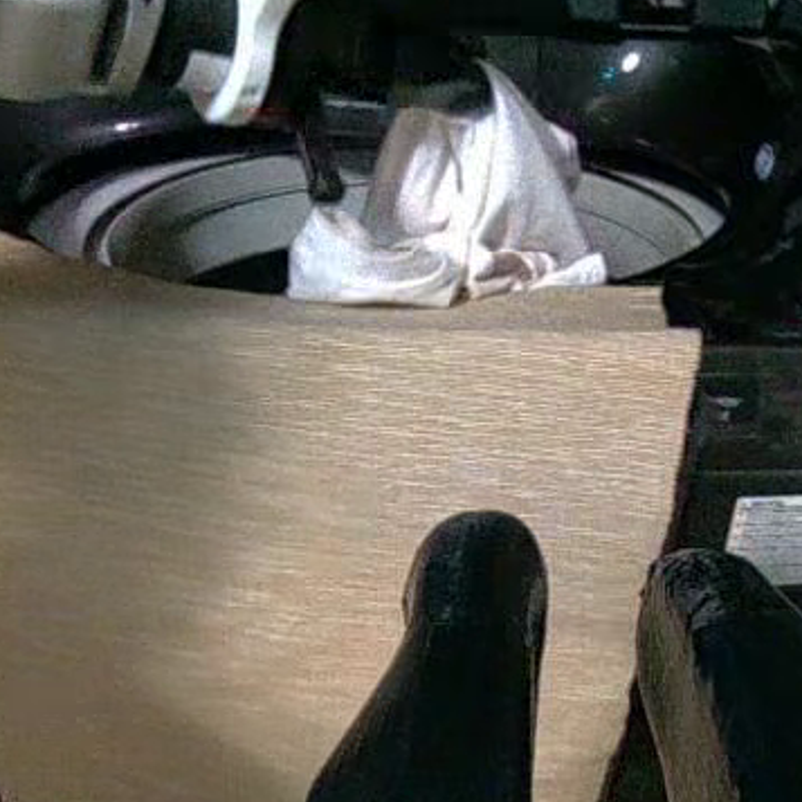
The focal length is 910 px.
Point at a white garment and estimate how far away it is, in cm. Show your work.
Pixel: (457, 201)
Opposite edges: (418, 73), (451, 305)
Apparent span = √((451 − 418)² + (305 − 73)²) = 234 px
Actual span ≈ 9.6 cm
Depth = focal length × actual span / apparent span = 910 × 9.6 / 234 = 37.3 cm
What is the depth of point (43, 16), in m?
0.259
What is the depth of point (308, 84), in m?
0.334
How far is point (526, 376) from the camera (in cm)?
32.3
